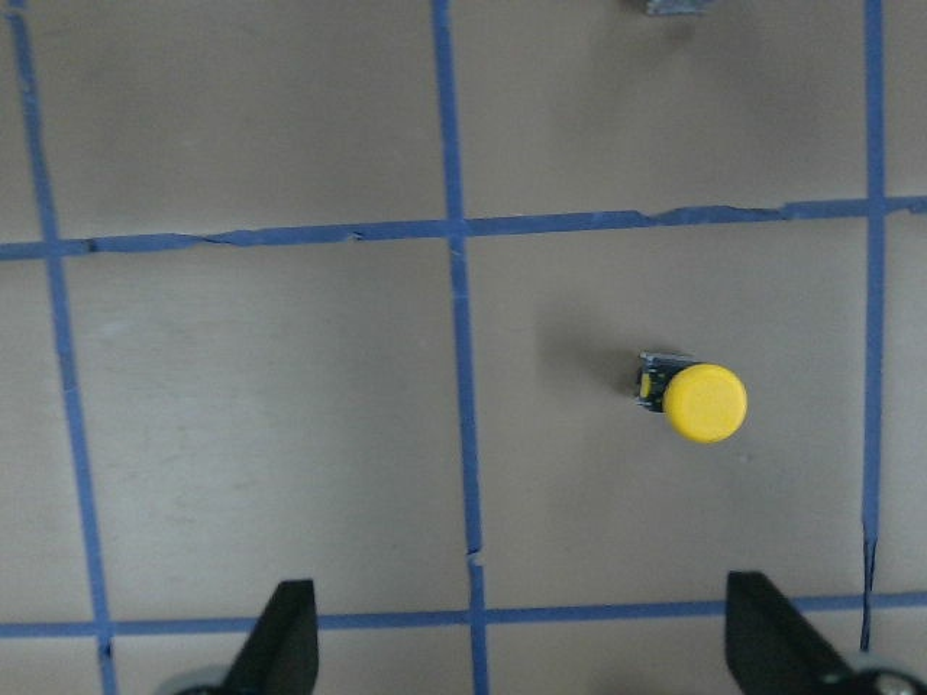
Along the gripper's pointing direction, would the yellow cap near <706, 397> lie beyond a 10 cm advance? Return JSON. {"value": true}
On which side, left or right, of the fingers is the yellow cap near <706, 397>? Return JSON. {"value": "right"}
